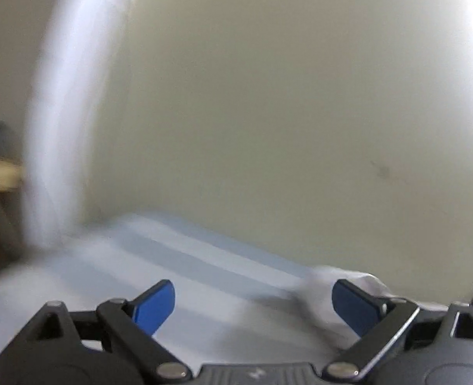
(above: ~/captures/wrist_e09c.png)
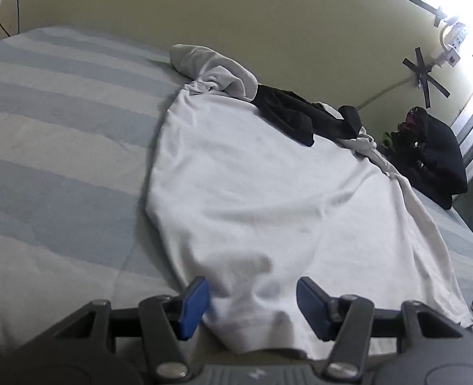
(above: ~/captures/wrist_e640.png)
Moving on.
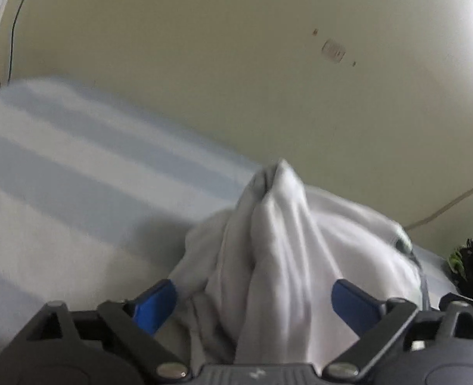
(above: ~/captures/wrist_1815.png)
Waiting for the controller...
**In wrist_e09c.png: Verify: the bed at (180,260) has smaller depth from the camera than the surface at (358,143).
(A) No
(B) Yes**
B

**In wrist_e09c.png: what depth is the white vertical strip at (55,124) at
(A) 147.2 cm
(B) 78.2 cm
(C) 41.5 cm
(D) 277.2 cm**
C

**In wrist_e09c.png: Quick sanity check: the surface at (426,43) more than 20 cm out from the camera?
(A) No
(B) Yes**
B

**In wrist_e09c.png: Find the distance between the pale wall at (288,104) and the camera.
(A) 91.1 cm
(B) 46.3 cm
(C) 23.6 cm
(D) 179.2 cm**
B

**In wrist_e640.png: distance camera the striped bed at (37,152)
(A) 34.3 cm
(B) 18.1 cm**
B

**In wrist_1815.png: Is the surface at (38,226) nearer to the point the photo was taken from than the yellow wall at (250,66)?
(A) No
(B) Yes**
B

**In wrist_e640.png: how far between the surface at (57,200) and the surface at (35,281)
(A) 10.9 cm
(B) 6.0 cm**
B

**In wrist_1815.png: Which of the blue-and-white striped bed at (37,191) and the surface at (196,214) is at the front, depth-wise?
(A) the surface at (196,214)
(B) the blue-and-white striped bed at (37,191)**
B

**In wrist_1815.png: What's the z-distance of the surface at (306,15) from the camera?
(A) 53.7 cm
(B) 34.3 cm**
B

